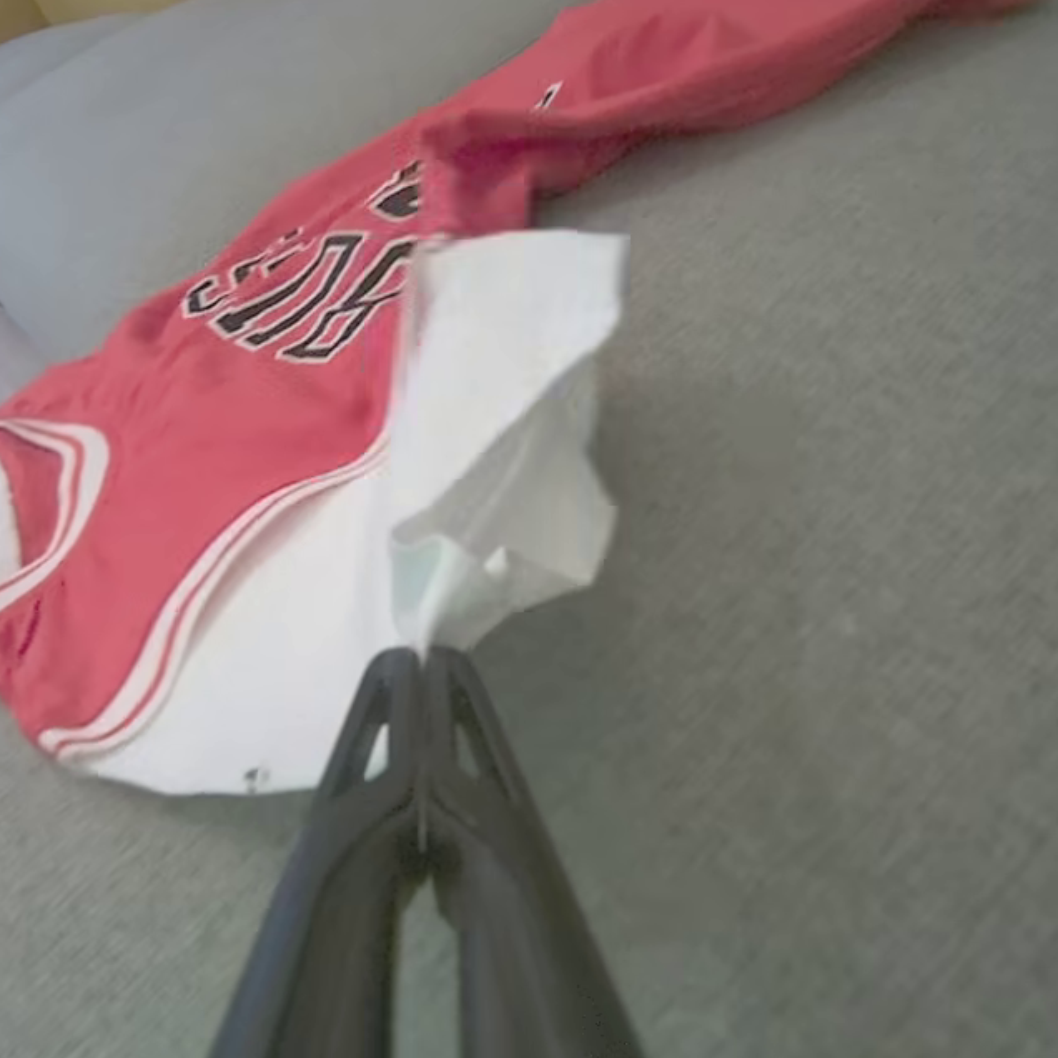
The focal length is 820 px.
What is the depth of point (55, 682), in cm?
19.5
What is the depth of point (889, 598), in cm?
13.3
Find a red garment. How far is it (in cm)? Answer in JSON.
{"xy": [185, 433], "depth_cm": 24.4}
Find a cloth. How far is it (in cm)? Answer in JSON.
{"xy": [458, 536], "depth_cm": 13.3}
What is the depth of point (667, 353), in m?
0.195
